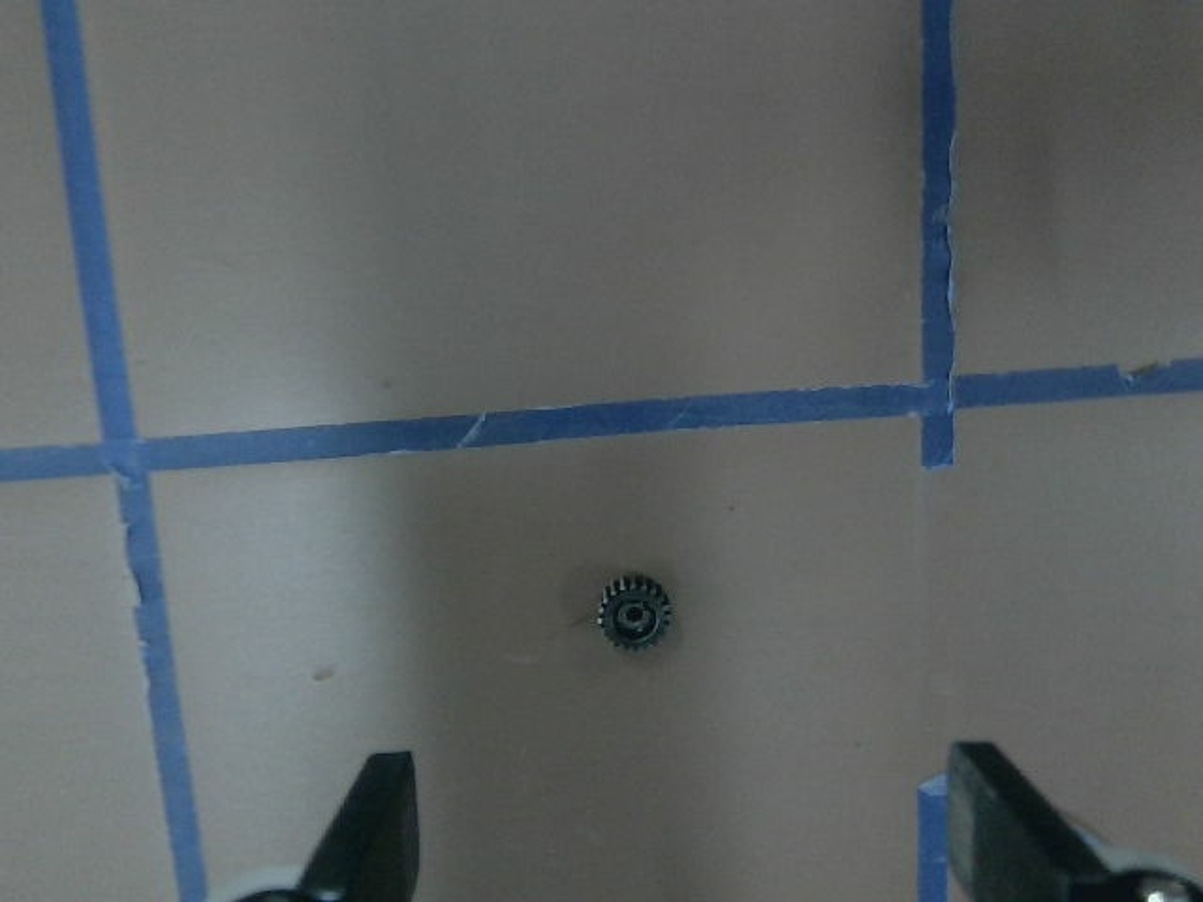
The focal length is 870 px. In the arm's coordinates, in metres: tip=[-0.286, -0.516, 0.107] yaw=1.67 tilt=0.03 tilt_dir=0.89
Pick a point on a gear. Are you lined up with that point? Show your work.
Gear: at (636, 609)
Going straight down, the gripper lands at: (641, 596)
Offset right in the picture ~ -0.001 m
Offset up in the picture ~ -0.005 m
Picture right, in the arm's axes = (cos(yaw), sin(yaw)) = (cos(1.67), sin(1.67)) = (-0.099, 0.995)
Picture up, in the arm's axes = (-sin(yaw), cos(yaw)) = (-0.995, -0.099)
Move = offset right * picture right + offset up * picture up = -0.001 * (-0.099, 0.995) + (-0.005) * (-0.995, -0.099) = (0.005, -0.001) m
New position = tip + move = (-0.286, -0.516) + (0.005, -0.001) = (-0.281, -0.517) m
Distance to move = sqrt(0.005**2 + (-0.001)**2) = 0.005 m
Lined up (within 0.02 m)? 0.005 < 0.02, so yes
